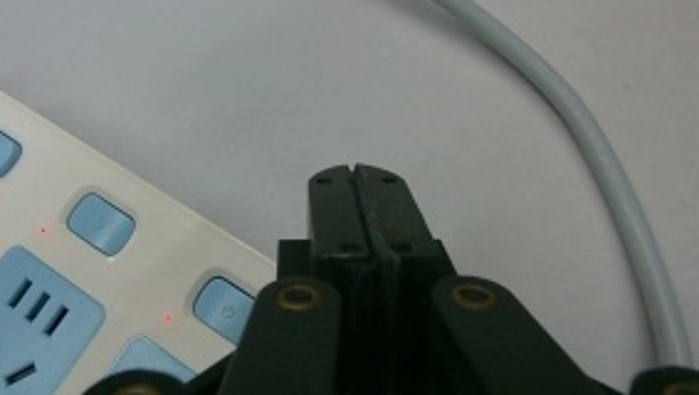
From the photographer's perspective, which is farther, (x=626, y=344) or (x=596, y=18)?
(x=596, y=18)

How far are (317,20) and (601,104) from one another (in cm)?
9.7

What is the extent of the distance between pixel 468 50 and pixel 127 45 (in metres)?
0.120

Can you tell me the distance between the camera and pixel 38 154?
0.142 meters

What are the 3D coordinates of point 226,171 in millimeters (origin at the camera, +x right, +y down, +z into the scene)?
(-40, -8, 171)

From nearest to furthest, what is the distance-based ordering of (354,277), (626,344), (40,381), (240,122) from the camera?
(354,277) < (40,381) < (626,344) < (240,122)

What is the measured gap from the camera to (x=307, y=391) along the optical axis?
0.056 meters

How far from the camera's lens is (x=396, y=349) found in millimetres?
80

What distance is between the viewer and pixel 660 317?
0.493 ft

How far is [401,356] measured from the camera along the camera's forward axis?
0.081 m

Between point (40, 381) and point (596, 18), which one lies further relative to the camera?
point (596, 18)

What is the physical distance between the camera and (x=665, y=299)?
15.1 centimetres

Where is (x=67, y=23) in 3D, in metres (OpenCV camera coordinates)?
(-0.105, -0.065, 0.190)

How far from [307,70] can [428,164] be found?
0.052 m

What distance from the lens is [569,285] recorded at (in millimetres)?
158

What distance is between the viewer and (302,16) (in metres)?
0.186

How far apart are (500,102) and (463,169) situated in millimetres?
26

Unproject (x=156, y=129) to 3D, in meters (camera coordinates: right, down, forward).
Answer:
(-0.065, -0.023, 0.176)

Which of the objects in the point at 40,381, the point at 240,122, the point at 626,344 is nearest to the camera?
the point at 40,381

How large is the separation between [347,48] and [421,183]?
5.4 cm

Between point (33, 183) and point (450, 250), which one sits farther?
point (450, 250)

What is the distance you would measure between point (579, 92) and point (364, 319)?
129 mm

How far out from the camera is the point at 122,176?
0.139 m
